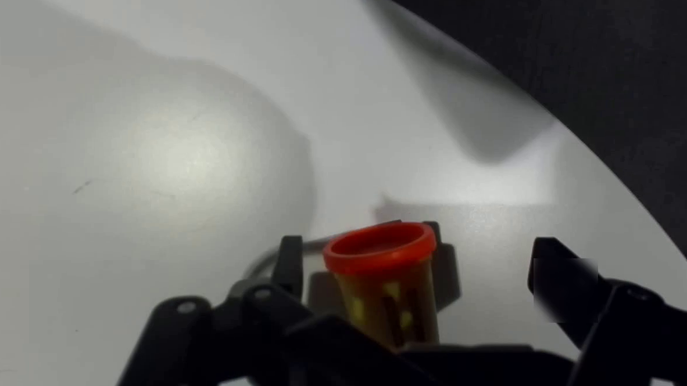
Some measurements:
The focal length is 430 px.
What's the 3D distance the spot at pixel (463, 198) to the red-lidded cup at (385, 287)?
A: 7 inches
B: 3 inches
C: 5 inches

B

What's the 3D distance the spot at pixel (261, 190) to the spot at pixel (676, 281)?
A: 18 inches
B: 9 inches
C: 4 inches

B

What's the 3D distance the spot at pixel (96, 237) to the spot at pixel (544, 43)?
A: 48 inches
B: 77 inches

A

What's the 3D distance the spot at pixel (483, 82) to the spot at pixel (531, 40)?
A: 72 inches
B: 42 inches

B

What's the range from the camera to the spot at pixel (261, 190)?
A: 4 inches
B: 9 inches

B

